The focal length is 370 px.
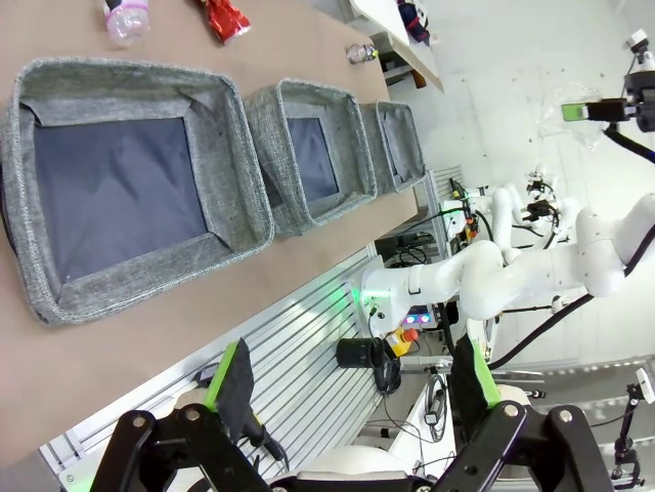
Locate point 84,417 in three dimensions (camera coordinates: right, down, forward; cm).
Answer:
(-24.2, 16.2, 28.1)

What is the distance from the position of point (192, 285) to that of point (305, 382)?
1.565 feet

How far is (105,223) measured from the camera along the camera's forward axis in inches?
13.22

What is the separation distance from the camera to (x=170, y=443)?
8.5 centimetres

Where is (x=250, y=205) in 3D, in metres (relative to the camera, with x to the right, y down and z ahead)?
(-0.102, -0.057, 0.455)

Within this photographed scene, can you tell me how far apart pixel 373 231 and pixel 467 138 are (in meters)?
3.006

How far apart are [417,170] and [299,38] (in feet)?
1.705

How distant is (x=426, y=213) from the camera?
2108 millimetres

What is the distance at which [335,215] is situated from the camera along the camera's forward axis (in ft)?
1.914

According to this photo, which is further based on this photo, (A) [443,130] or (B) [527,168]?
(A) [443,130]

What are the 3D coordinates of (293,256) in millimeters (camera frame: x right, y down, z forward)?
(-63, 8, 606)

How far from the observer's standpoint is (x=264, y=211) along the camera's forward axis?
1.466 feet

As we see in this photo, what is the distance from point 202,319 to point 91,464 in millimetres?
275

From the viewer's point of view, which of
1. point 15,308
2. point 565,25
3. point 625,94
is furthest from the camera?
point 565,25

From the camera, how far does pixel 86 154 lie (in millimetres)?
319

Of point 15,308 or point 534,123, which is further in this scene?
point 534,123

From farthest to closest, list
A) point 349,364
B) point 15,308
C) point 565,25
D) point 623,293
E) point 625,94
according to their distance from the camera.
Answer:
point 623,293 > point 565,25 > point 349,364 > point 625,94 > point 15,308

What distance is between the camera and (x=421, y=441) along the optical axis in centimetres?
105.7

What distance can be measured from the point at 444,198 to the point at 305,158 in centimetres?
164.9

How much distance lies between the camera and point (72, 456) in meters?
0.357

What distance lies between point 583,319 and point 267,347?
3.839 m

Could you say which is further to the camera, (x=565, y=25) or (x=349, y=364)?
(x=565, y=25)

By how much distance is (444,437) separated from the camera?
123.0 cm
